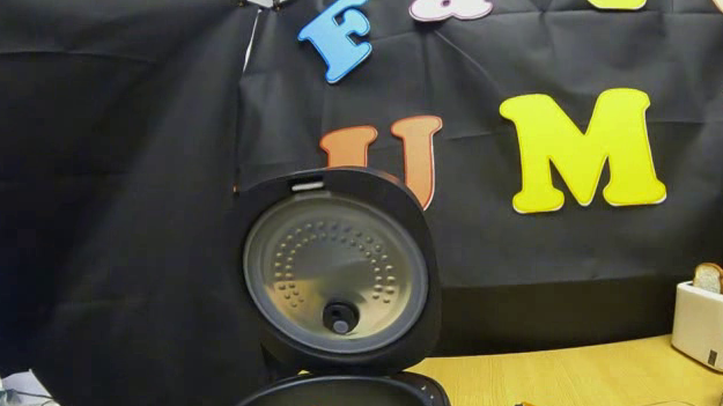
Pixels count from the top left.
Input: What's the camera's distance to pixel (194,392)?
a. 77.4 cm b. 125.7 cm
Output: a. 77.4 cm
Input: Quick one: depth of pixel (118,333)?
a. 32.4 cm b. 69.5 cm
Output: b. 69.5 cm
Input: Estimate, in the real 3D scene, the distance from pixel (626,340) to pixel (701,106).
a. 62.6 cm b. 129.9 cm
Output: a. 62.6 cm
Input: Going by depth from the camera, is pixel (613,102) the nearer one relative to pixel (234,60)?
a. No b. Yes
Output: b. Yes
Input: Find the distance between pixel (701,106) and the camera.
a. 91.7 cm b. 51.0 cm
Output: b. 51.0 cm
